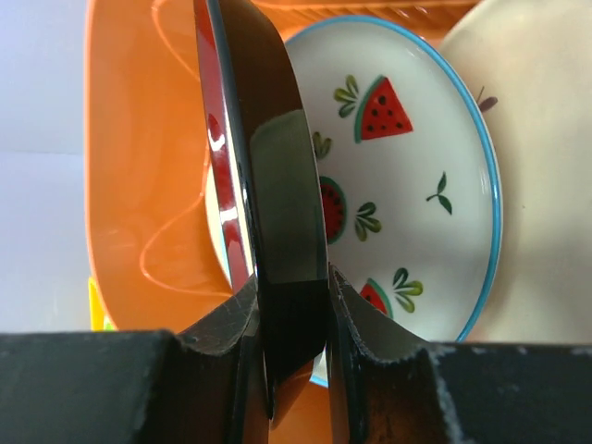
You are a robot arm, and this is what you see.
[request] The spot at <302, 344>: less than 6 centimeters from camera? (yes/no)
[reply] no
[request] closer to camera: the spot at <275, 266> or the spot at <103, 192>?
[reply] the spot at <275, 266>
[request] the camera and the spot at <294, 425> more than 34 centimeters apart? (yes/no)
[reply] no
[request] If you measured from the camera, how much farther would the spot at <203, 312> be than the spot at <70, 390>?
[reply] roughly 29.4 centimeters
[request] distance camera the spot at <261, 44>
[reply] roughly 11.5 centimeters
[request] What is the distance between the spot at <294, 425> and the spot at <302, 344>, measured point to point?
[reply] roughly 14.6 centimeters
